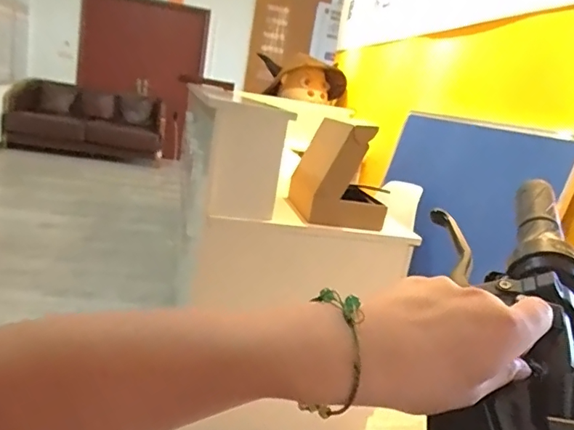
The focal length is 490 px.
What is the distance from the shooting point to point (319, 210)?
1.577m

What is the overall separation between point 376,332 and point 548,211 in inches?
10.64

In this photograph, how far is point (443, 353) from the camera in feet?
0.829

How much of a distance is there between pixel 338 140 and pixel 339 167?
0.164 metres

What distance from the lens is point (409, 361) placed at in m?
0.251

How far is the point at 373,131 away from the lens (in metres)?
1.493

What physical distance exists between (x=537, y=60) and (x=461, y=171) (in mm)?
574

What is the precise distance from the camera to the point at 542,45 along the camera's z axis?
79.26 inches

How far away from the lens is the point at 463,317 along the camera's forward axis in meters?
0.265

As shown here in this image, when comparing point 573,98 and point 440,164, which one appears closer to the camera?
point 573,98

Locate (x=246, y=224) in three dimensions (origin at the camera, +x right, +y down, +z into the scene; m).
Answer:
(-0.126, 0.028, 1.546)

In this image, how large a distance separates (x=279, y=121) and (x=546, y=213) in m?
0.989

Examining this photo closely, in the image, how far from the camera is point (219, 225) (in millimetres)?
1582

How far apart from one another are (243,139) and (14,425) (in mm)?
1150

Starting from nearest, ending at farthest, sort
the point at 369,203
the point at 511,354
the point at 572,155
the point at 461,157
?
the point at 511,354 < the point at 369,203 < the point at 572,155 < the point at 461,157

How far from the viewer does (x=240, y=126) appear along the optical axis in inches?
52.41

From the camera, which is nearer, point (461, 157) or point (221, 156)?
point (221, 156)

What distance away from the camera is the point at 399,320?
26.4 centimetres

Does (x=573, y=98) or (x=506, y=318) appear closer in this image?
(x=506, y=318)

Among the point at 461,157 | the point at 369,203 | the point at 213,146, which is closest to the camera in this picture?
the point at 213,146

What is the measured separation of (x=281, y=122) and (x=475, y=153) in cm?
129.6

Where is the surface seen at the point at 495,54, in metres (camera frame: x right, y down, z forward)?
(0.948, -0.733, 2.253)

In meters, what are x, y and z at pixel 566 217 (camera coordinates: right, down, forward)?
(1.011, 0.009, 1.790)
